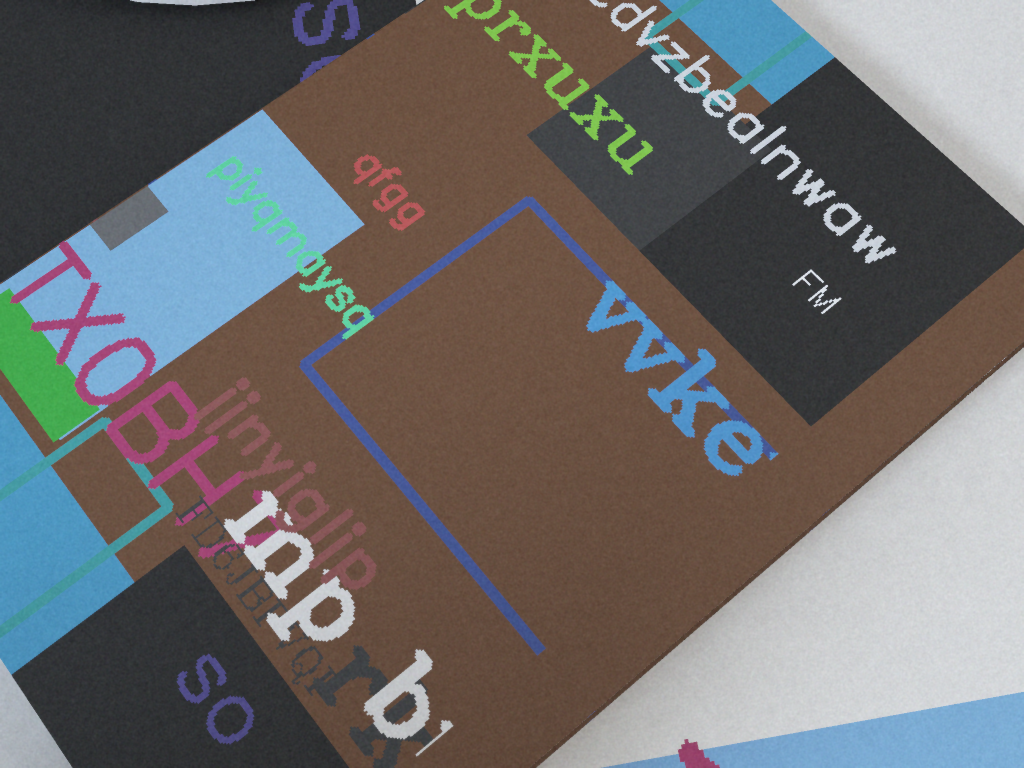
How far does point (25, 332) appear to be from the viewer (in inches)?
8.98

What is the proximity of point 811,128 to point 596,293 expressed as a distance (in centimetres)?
5.5

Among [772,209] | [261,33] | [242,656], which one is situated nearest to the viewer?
[242,656]

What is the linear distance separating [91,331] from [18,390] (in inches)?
0.64

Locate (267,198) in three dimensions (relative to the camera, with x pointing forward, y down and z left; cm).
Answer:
(23.8, -3.5, 4.6)

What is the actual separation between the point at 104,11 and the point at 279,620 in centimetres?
14.2

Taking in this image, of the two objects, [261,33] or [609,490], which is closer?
[609,490]

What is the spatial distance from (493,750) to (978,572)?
9.1cm

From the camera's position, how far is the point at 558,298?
0.229 m

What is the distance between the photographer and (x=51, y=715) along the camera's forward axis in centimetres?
20.3

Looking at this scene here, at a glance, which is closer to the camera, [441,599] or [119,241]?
[441,599]

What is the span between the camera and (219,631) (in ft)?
0.679

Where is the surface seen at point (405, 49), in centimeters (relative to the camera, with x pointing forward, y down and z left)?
(25.0, -6.7, 2.1)

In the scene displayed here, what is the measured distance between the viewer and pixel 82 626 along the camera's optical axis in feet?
0.682

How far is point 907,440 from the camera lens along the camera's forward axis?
0.217 metres

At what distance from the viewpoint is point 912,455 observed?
22.8 cm

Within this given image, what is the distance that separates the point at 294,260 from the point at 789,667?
11.5cm

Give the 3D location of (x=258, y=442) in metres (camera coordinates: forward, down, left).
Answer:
(0.219, 0.010, 0.044)

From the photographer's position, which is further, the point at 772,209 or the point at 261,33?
the point at 261,33

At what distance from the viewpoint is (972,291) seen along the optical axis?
228 mm

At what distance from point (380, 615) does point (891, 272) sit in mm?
111

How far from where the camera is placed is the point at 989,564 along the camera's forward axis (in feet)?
0.723

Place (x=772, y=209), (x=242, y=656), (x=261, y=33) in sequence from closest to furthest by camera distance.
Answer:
(x=242, y=656) < (x=772, y=209) < (x=261, y=33)
